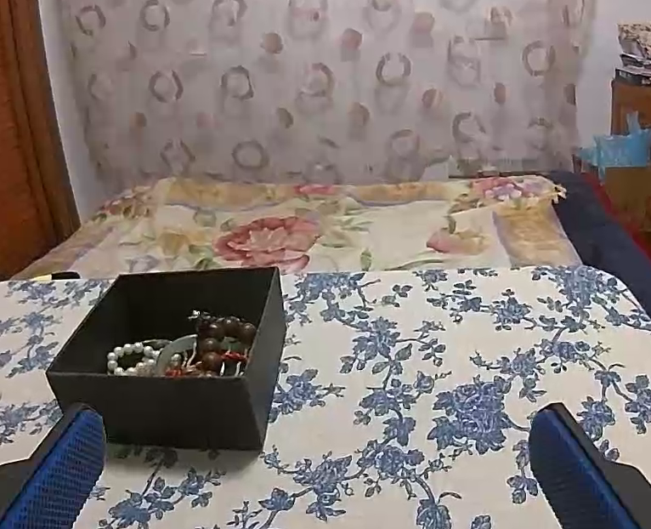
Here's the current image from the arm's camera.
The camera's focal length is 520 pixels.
Depth reading at the spot at pixel column 292, row 89, in m? Just the number.
2.09
Judging from the image, how far is the spot at pixel column 64, row 21 from the spot at pixel column 599, row 57, in m? Just the number.
2.38
How far into the scene is the spot at pixel column 581, row 330, counting from the camera, in m? Just the number.
0.36
How far off is the spot at pixel column 599, row 57 from whoever took this picture, in m? Just the number.
1.91
Kindly provide the distance between the spot at pixel column 292, row 89 and the spot at pixel column 36, row 122. Answer in m. Just the number.
1.10
Along the viewing direction, how far away is the spot at pixel column 64, row 21, in m? Just the number.
1.99
Need to know if the spot at pixel column 106, row 284 is further from the camera than the spot at pixel column 416, row 218.
no
How far is the spot at pixel column 106, row 284 from the spot at pixel column 581, row 330, in m? Just the number.
0.44
